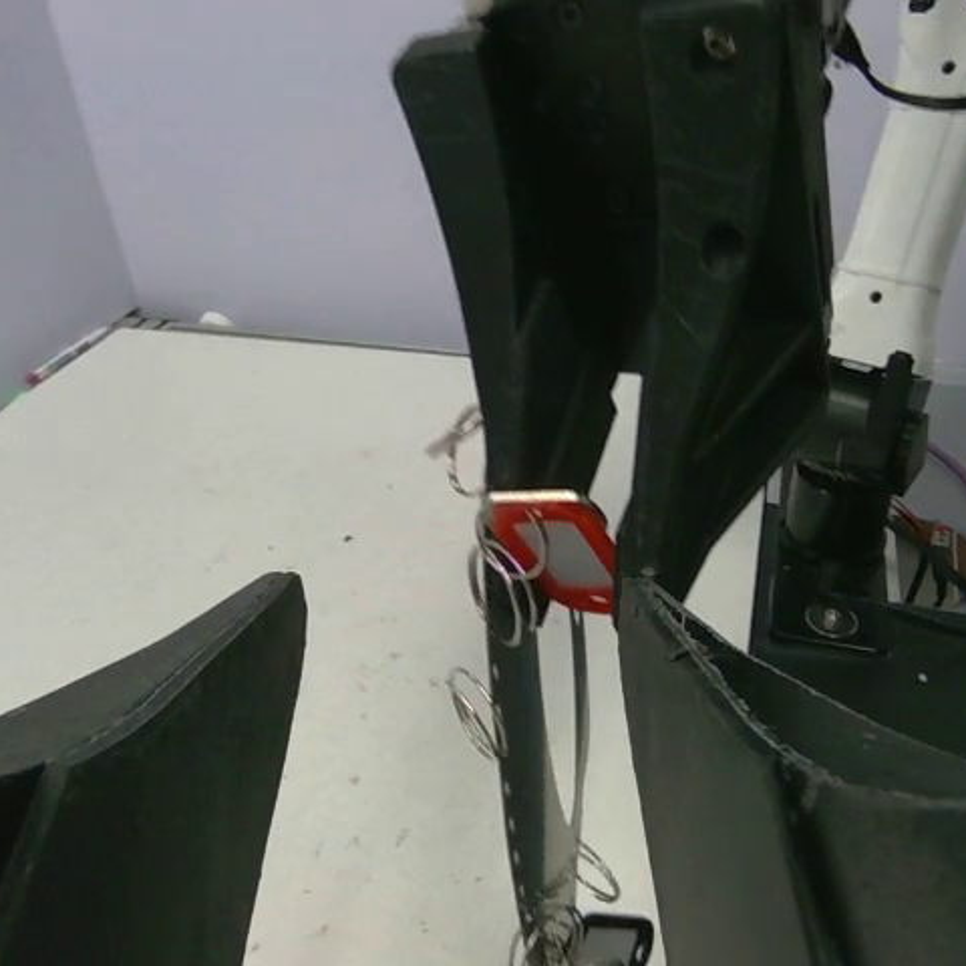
Measured side to side, is the red-tagged key larger than 1 centimeter? (Y/N) Y.
How far is the red-tagged key from where the picture was taken? ~17.8 centimeters.
